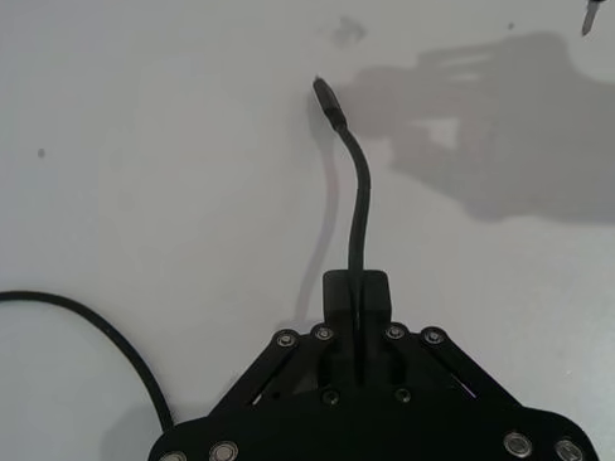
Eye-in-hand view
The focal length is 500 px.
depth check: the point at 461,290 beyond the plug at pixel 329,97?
no
